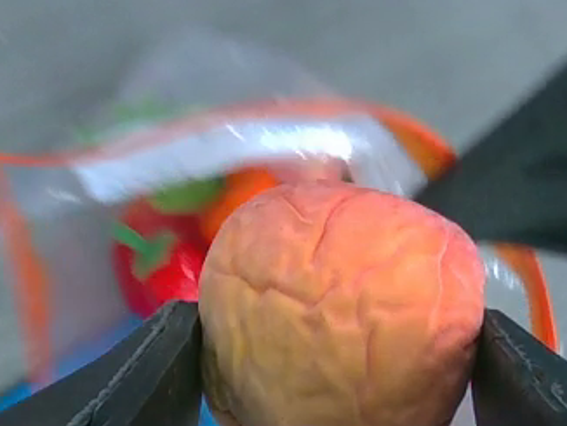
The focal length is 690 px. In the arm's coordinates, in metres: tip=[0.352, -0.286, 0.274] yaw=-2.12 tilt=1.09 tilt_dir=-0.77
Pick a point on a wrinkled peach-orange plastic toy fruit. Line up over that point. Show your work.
Wrinkled peach-orange plastic toy fruit: at (336, 386)
Spot straight below the gripper: (337, 316)
Offset right in the image ≈ -0.012 m
Offset up in the image ≈ -0.013 m
Image right, in the arm's axes = (cos(yaw), sin(yaw)) = (cos(-2.12), sin(-2.12)) = (-0.522, -0.853)
Image up, in the arm's axes = (-sin(yaw), cos(yaw)) = (0.853, -0.522)
Move = offset right × image right + offset up × image up = -0.012 × (-0.522, -0.853) + (-0.013) × (0.853, -0.522) = (-0.005, 0.017) m
New position = tip + move = (0.352, -0.286) + (-0.005, 0.017) = (0.347, -0.269) m
Distance to move = √((-0.005)² + 0.017²) = 0.018 m
Lined up before moving (within 0.02 m)? 0.018 < 0.02, so yes
